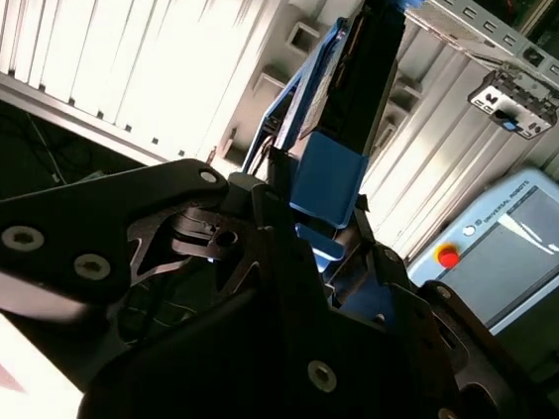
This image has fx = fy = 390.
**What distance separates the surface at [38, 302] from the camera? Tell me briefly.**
That's 6.3 centimetres.

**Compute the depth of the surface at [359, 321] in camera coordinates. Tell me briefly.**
The camera is 8.9 centimetres from the surface at [359, 321].

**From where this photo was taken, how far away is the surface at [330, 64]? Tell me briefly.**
The surface at [330, 64] sits about 15.8 centimetres away.

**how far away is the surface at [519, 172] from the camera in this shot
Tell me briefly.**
I'd say 54.3 centimetres.

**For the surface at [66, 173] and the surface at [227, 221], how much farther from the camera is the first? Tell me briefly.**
135.9 centimetres behind.

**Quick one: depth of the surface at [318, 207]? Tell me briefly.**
12.6 centimetres, roughly.

